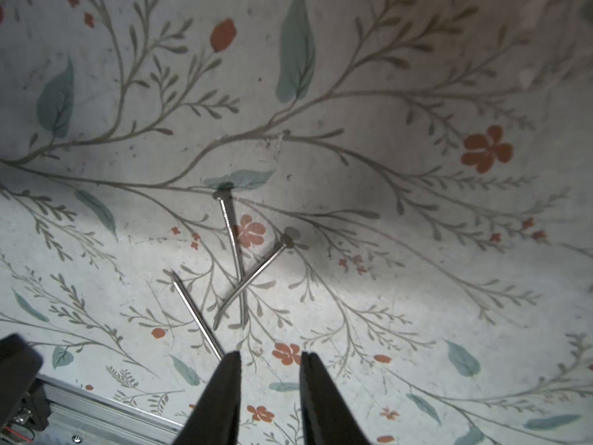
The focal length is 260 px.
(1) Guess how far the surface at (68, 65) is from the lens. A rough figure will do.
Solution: 8 cm
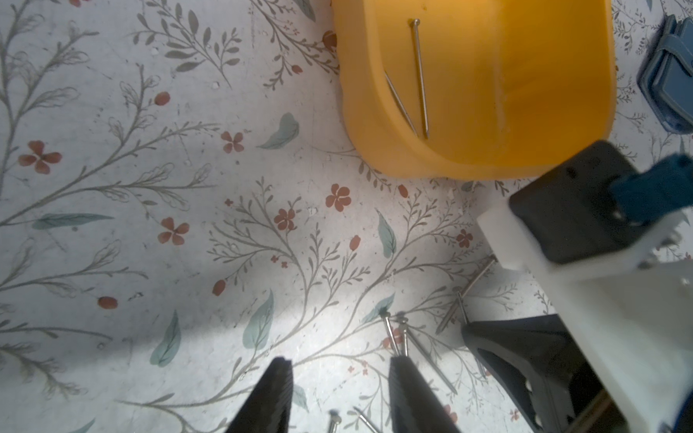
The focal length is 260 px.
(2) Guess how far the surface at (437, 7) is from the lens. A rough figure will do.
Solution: 20 cm
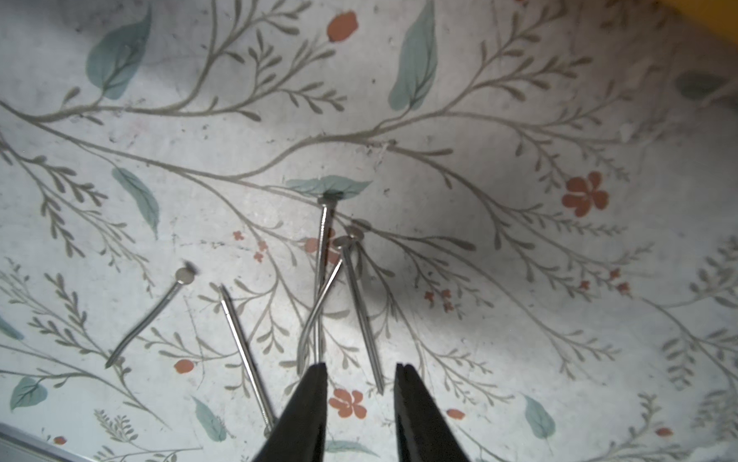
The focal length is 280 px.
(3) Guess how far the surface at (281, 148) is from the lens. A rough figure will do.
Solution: 9 cm
